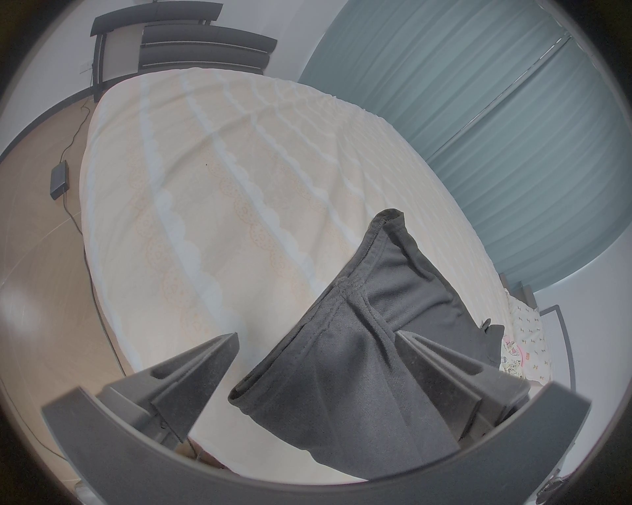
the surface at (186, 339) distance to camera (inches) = 3.3
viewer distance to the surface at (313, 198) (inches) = 7.6
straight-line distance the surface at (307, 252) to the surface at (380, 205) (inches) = 7.1
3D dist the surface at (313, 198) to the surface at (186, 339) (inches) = 7.0
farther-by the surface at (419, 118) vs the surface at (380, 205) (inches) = 30.5
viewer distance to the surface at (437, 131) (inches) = 39.5
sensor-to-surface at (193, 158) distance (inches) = 5.3
